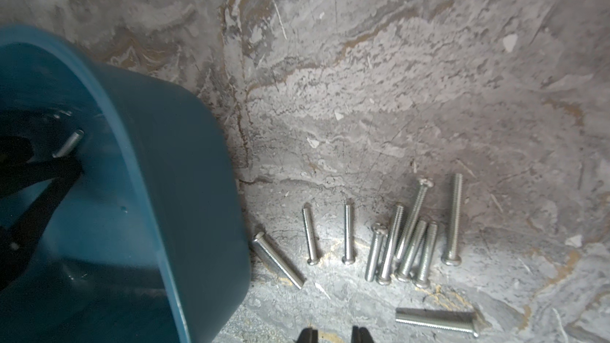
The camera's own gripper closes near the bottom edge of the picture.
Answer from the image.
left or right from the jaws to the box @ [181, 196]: Left.
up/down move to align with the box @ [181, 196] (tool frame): Up: 4.1 cm.
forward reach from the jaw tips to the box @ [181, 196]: 3.4 cm.
